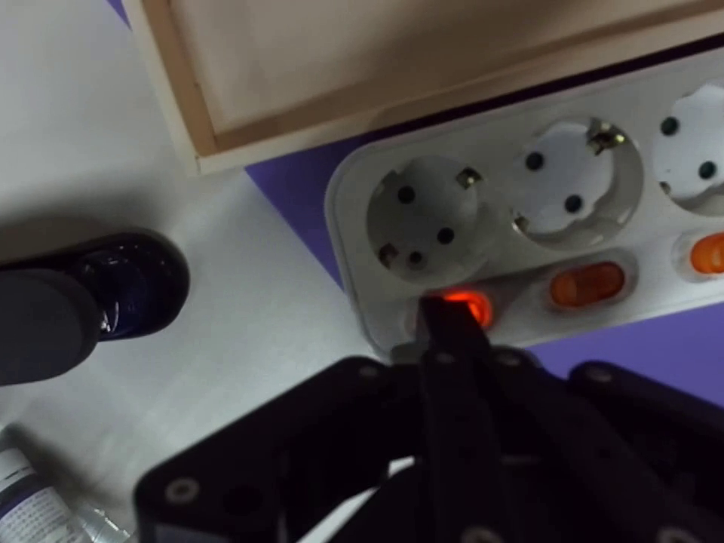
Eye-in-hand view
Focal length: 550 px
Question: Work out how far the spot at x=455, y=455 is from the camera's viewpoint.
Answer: The spot at x=455, y=455 sits about 8.8cm away.

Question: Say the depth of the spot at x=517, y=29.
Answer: 18.6cm or so.

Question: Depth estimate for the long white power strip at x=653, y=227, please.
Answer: 16.6cm.

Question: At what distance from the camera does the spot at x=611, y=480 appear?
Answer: The spot at x=611, y=480 sits about 8.2cm away.

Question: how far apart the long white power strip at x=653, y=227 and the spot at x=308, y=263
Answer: It's about 11.6cm.

